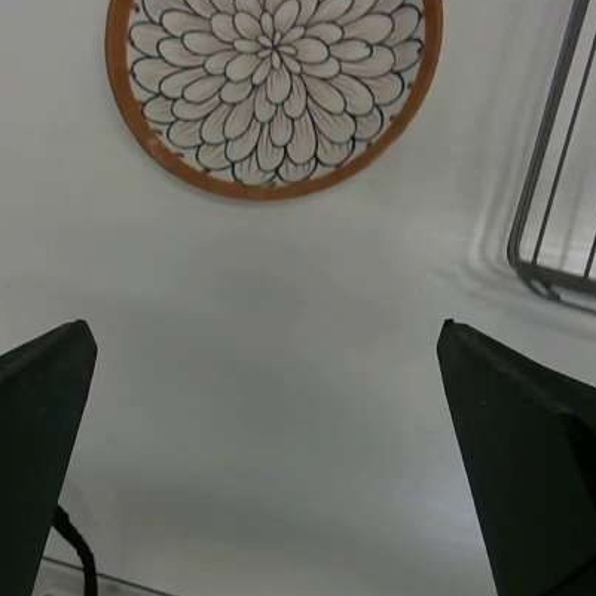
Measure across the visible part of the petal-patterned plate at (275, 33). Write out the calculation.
Real size ≈ 20.1 cm
Opposite edges: (107, 53), (437, 53)
Size in pixels = 437 − 107 = 330 px
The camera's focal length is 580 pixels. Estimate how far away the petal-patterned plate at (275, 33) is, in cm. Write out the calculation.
Depth = focal length × real size / size in pixels = 580 × 20.1 / 330 = 35.3 cm
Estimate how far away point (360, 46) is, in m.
0.363
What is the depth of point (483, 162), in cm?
35.6
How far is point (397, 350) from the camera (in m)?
0.364
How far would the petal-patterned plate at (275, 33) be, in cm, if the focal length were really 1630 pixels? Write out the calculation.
Depth = focal length × real size / size in pixels = 1630 × 20.1 / 330 = 99.3 cm
